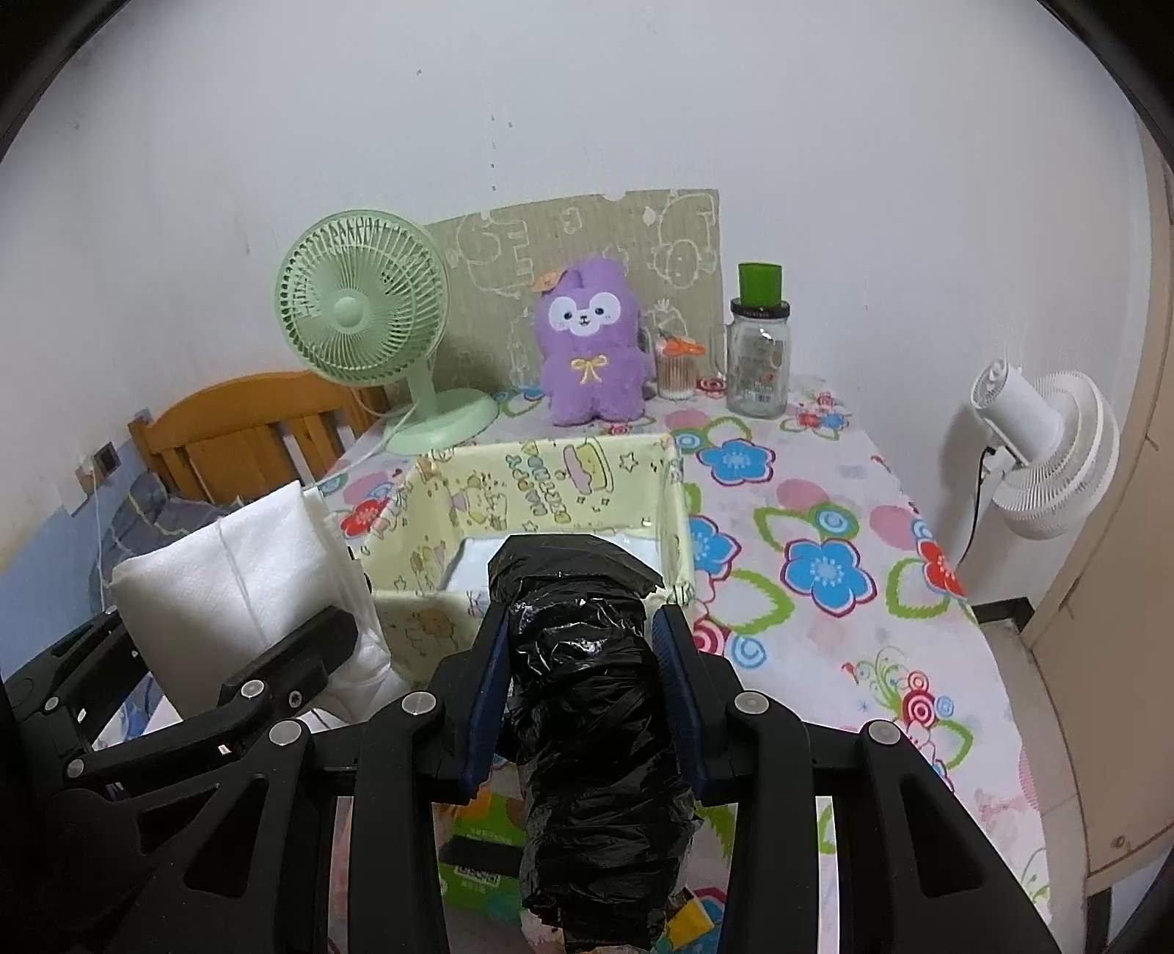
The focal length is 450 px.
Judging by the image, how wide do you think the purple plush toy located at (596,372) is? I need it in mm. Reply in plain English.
The breadth of the purple plush toy located at (596,372) is about 123 millimetres.
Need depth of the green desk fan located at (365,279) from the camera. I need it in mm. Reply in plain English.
The green desk fan located at (365,279) sits 393 millimetres from the camera.
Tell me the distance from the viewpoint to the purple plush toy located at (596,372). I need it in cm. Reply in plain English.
The camera sees the purple plush toy located at (596,372) at a depth of 52.3 centimetres.
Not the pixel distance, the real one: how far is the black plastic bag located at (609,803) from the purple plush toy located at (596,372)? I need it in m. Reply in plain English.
Measured in 3D, the distance from the black plastic bag located at (609,803) to the purple plush toy located at (596,372) is 0.489 metres.
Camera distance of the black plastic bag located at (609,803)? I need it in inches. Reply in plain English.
The black plastic bag located at (609,803) appears at a camera distance of 3.5 inches.
